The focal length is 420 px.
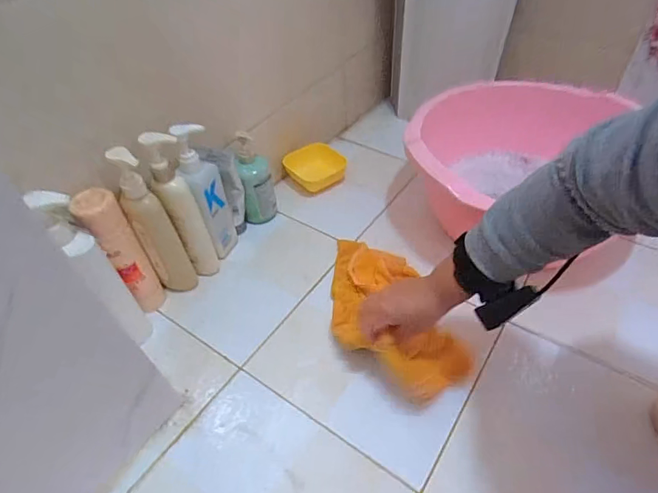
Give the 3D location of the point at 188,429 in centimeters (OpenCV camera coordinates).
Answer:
(-18.7, 24.5, 56.5)

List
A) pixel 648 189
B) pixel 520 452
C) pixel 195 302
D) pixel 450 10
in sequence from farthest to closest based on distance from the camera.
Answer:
1. pixel 450 10
2. pixel 195 302
3. pixel 520 452
4. pixel 648 189

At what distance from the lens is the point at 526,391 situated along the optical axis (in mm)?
580

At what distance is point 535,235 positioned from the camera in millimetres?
406

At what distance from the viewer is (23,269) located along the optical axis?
0.507m

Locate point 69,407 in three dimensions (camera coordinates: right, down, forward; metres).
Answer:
(-0.317, 0.197, 0.522)

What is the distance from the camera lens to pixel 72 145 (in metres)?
0.580

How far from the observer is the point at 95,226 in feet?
1.842

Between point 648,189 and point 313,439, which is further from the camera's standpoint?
point 313,439

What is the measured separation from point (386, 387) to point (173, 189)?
42.1cm

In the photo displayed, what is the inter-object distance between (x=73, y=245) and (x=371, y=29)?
0.865 meters

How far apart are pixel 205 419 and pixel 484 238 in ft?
1.407

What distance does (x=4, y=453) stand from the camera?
475 millimetres

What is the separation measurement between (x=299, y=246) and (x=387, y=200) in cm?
24.2

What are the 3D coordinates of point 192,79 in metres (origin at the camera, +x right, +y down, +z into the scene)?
(-0.333, -0.406, 1.043)

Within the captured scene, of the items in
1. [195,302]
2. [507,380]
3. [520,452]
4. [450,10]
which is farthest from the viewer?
[450,10]

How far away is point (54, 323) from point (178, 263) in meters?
0.204

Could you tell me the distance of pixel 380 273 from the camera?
684 millimetres

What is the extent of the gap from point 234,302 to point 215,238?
118 mm

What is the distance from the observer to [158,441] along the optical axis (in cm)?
56.0

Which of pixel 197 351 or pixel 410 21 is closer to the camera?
pixel 197 351

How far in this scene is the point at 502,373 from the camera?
0.594m

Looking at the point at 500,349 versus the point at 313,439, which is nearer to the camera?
the point at 313,439
